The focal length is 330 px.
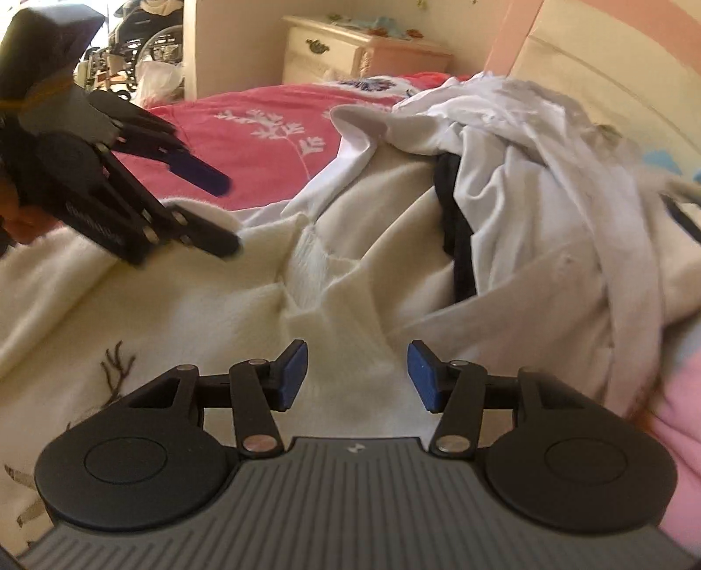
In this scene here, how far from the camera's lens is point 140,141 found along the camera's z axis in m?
0.131

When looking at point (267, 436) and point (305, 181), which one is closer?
point (267, 436)

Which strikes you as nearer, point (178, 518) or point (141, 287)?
point (178, 518)

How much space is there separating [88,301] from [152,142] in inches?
4.10

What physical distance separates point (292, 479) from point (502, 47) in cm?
106.5

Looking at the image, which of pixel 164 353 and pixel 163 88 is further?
pixel 163 88

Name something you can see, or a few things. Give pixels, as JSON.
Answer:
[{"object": "nightstand", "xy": [351, 44]}]

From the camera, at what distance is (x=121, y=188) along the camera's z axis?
0.098m

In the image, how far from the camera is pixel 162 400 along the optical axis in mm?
73

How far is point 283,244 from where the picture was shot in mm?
178

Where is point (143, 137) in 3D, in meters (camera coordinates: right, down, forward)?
(-0.111, -0.078, 0.130)

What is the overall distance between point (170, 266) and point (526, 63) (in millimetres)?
960

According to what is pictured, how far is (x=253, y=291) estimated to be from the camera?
16.8cm

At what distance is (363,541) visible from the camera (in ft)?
0.117

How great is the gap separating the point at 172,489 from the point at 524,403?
77mm

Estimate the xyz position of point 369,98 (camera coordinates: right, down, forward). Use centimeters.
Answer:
(2.1, -31.4, 48.2)

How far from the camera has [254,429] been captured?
6.3cm

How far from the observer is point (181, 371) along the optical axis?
8.5 centimetres
